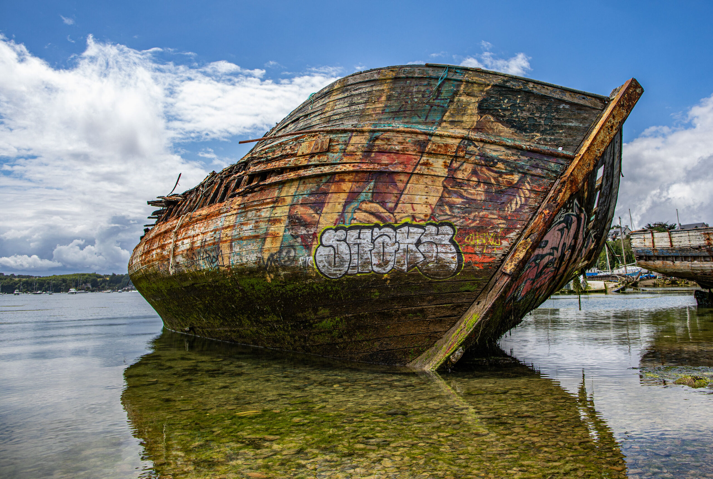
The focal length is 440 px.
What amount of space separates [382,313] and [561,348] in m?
4.05

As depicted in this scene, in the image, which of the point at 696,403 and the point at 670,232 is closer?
the point at 696,403

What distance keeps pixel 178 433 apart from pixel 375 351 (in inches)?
111

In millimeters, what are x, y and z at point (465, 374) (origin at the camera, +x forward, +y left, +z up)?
(5508, -1375, -1696)

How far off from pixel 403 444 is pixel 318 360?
329cm

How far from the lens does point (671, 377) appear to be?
16.4ft

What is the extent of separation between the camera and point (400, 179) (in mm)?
5500

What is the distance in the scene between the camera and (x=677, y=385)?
4617 millimetres

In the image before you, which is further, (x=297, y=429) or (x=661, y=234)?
(x=661, y=234)

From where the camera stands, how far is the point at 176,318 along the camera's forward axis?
36.0ft

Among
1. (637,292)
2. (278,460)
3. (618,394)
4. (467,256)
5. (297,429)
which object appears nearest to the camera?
(278,460)

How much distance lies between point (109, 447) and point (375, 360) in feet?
10.8

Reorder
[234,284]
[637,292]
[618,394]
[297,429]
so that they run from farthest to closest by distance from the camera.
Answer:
[637,292], [234,284], [618,394], [297,429]

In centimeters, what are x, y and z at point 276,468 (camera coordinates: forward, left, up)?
(282, 52, -147)

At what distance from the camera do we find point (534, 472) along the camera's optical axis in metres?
2.64

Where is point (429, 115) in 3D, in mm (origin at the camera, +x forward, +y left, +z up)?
(5719, -951, 1626)

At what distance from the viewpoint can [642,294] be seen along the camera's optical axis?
107ft

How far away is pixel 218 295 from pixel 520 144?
535cm

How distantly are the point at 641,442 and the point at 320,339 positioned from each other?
157 inches

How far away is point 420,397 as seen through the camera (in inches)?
172

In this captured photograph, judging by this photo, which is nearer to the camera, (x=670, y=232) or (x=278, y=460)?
(x=278, y=460)

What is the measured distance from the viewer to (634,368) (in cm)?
560

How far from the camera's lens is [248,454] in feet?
10.0
